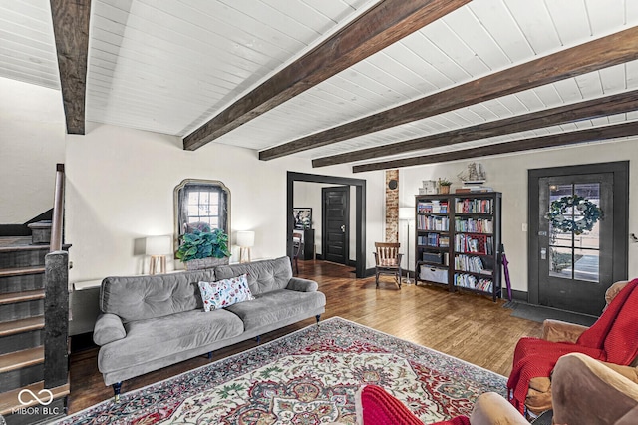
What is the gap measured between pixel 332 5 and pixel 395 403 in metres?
1.69

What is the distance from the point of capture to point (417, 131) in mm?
3775

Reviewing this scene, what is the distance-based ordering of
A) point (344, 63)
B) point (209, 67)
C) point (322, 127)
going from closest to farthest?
point (344, 63), point (209, 67), point (322, 127)

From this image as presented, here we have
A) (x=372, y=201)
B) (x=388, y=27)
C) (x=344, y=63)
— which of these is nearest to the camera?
(x=388, y=27)

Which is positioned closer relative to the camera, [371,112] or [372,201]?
[371,112]

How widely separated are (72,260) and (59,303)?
140cm

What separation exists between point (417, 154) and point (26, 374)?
5.28 meters

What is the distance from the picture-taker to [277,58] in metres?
2.01

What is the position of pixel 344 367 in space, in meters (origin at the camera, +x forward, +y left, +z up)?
(2.84, -0.24, -1.45)

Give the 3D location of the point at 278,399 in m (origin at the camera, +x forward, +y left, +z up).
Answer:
(2.37, 0.31, -1.46)

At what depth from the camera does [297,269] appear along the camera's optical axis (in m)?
6.99

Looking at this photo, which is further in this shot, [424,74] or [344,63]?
[424,74]

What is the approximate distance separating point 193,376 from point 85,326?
1.62 metres

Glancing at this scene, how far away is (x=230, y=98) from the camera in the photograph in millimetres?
2736

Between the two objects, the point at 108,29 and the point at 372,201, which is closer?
the point at 108,29

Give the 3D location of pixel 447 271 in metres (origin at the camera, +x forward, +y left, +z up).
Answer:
(5.63, -2.37, -1.10)

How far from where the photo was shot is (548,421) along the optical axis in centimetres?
206

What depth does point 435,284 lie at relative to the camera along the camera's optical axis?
19.5ft

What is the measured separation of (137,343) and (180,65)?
2184mm

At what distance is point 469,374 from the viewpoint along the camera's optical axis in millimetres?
2723

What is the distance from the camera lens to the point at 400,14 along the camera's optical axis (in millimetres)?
1331

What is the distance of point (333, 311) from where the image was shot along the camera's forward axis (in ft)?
14.6

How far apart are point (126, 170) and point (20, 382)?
7.53ft
